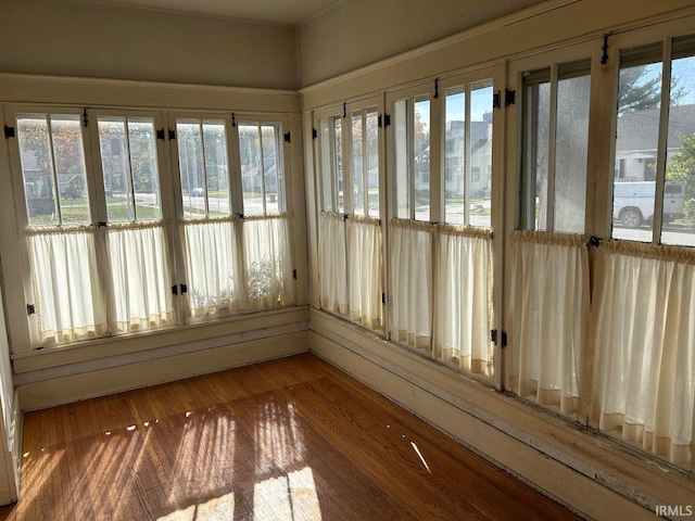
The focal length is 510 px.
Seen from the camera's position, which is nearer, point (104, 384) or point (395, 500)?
point (395, 500)

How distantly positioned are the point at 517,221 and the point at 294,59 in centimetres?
280

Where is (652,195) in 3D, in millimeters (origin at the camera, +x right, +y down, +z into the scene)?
(1217, -258, 2043)

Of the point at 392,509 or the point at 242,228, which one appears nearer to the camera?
the point at 392,509

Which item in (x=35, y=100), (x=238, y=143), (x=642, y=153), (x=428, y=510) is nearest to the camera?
(x=642, y=153)

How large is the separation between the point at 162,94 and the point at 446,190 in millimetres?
2374

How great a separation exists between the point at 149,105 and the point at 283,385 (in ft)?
7.90

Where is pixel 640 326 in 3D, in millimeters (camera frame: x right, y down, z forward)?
(1198, 269, 2094)

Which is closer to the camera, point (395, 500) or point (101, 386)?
point (395, 500)

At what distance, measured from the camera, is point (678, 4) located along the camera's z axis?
186 cm

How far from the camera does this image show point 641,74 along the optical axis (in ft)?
6.73

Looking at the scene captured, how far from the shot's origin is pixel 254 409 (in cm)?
369

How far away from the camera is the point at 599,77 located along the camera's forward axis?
7.07 ft

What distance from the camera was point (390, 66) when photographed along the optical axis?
11.0 feet

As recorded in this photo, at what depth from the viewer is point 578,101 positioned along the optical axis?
228 centimetres

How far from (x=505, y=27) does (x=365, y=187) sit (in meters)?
1.51

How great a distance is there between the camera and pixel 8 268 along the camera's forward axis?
3551 millimetres

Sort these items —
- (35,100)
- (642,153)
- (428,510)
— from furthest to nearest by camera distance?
(35,100) > (428,510) > (642,153)

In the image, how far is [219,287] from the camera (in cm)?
434

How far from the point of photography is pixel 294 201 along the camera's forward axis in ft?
15.1

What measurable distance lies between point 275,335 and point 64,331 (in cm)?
170

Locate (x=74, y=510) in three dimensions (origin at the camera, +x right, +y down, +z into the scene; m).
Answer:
(-1.40, 1.28, 2.62)

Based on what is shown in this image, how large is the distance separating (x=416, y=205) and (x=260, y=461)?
1835 mm
